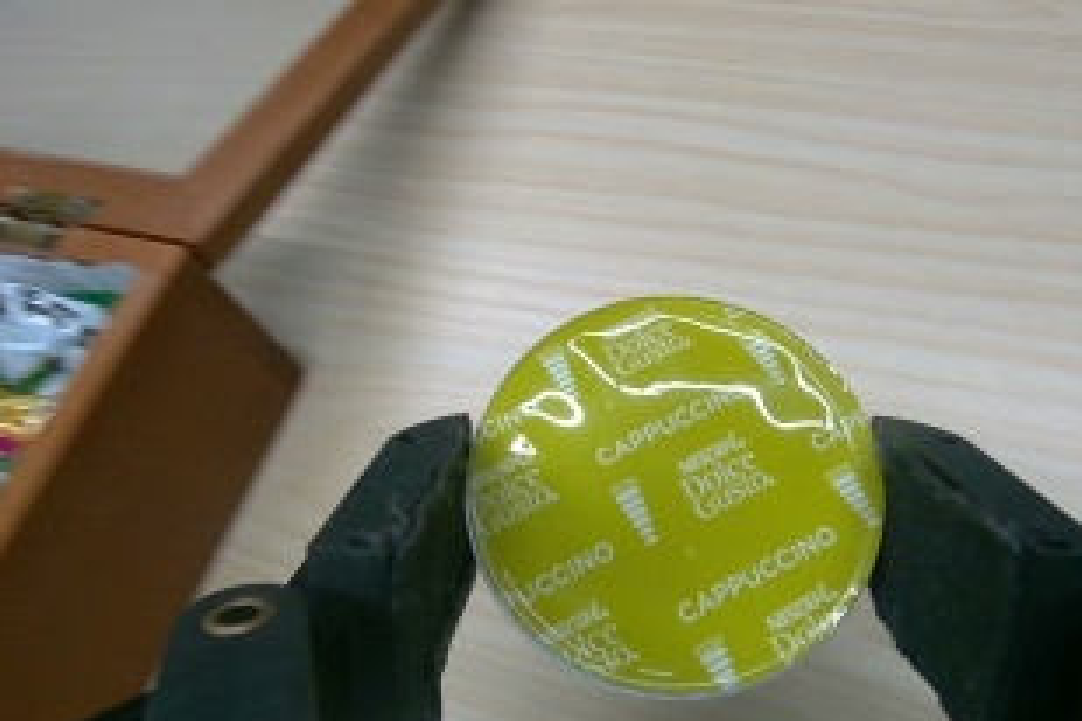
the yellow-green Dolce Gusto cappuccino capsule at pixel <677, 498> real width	2 in
